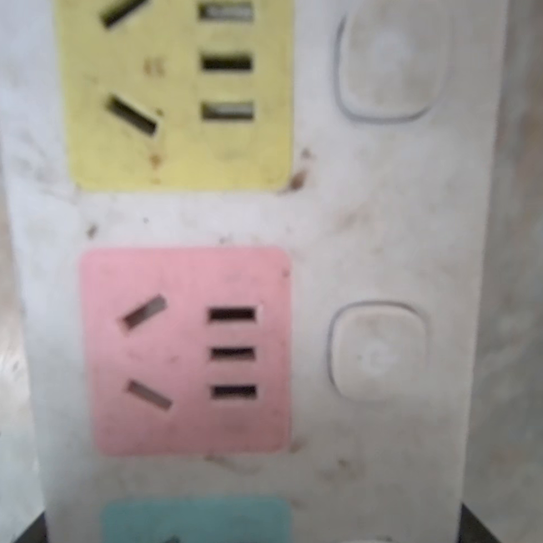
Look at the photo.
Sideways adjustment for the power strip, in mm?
left: 8 millimetres
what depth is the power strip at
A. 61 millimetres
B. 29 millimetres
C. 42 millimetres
A.
